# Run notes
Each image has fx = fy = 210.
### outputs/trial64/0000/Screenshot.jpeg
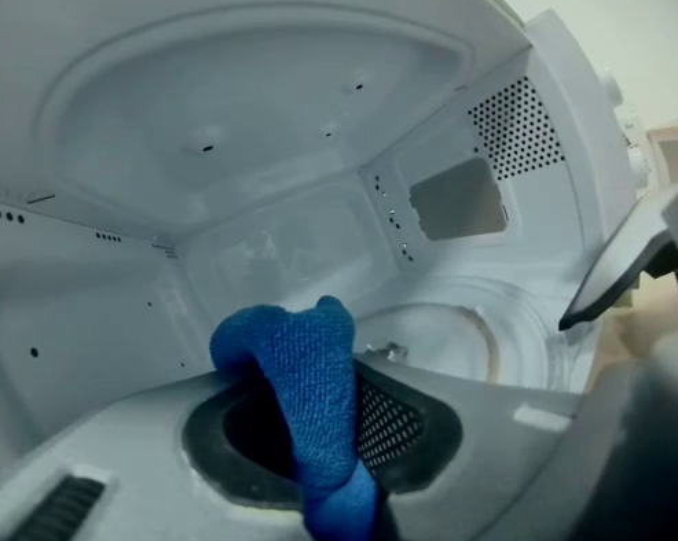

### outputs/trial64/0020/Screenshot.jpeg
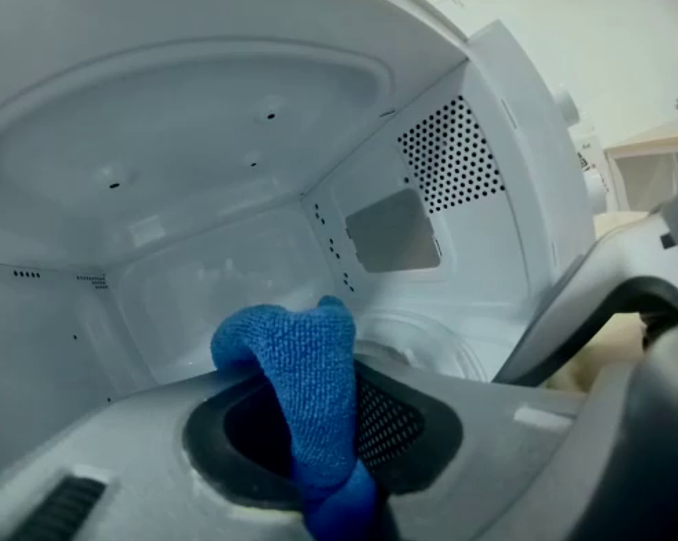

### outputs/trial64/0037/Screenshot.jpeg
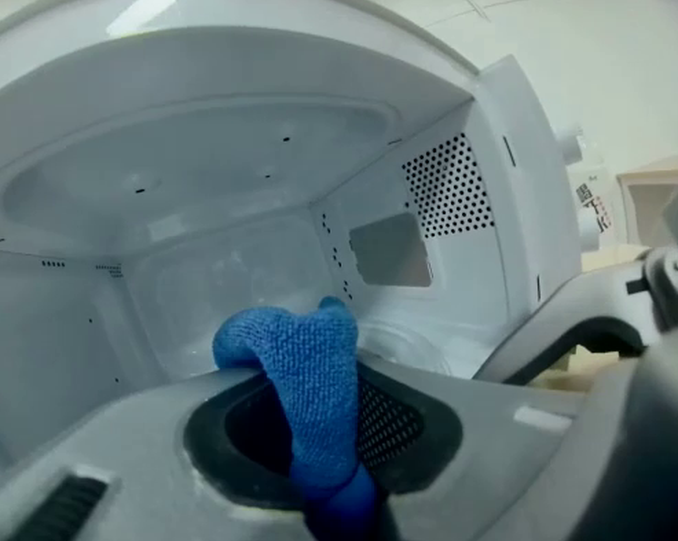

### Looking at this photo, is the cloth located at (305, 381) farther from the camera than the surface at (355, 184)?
No.

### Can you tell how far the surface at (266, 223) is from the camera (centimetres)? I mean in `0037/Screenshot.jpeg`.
28.5 centimeters.

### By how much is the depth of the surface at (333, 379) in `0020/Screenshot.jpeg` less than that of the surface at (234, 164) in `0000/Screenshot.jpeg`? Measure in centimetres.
8.1 centimeters.

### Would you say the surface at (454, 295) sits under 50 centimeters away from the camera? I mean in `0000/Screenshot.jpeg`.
Yes.

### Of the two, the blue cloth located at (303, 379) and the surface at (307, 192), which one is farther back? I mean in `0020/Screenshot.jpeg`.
The surface at (307, 192).

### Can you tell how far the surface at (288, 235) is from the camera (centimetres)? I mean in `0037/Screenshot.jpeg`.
30.6 centimeters.

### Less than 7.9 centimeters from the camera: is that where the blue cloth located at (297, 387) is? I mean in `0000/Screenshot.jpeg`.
Yes.

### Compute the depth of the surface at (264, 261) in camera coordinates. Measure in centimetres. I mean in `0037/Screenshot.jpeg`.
29.2 centimeters.

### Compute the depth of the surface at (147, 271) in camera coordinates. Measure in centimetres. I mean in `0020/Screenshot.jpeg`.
19.1 centimeters.

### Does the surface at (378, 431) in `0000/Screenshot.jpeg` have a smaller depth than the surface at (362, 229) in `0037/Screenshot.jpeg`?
Yes.

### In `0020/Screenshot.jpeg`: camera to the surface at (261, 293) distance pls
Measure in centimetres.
27.6 centimeters.

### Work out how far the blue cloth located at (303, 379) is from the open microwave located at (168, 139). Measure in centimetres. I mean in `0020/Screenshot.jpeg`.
14.8 centimeters.

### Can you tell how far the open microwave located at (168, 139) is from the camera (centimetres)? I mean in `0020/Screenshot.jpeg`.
8.7 centimeters.

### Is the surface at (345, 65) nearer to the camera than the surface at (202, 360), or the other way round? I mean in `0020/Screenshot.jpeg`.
The surface at (345, 65).

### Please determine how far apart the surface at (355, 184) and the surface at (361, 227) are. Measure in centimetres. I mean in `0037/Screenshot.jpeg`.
4.9 centimeters.

